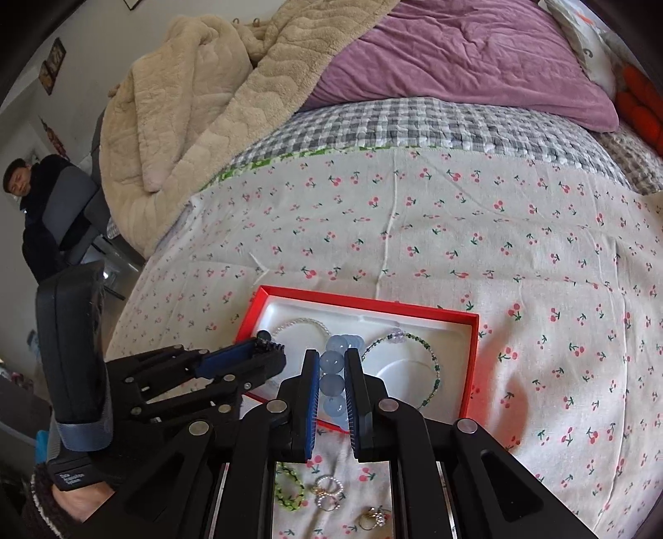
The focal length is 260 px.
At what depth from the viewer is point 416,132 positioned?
0.297m

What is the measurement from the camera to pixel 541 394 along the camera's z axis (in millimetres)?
136

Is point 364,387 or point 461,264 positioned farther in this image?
point 461,264

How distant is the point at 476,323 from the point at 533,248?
0.429 feet

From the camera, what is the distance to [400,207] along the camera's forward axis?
28.6 cm

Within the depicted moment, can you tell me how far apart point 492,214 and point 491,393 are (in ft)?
0.636

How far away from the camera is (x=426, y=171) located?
275mm

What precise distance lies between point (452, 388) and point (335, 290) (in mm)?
147

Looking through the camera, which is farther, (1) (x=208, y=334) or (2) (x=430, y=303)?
(1) (x=208, y=334)

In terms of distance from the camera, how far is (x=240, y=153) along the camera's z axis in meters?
0.441

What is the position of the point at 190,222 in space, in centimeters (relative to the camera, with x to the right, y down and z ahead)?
(-29.3, -14.4, 45.5)

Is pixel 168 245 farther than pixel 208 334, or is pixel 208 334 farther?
pixel 168 245

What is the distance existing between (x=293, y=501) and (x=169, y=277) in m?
0.378

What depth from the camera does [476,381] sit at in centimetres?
17.4

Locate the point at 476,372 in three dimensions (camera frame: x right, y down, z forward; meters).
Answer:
(0.117, 0.066, 0.178)

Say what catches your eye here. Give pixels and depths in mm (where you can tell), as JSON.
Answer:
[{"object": "person", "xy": [29, 207]}, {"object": "green bead bracelet", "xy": [433, 365]}, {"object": "purple duvet", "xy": [456, 54]}, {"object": "beige blanket", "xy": [199, 108], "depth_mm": 506}]

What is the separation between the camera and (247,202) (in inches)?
15.04

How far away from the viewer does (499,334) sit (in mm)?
182
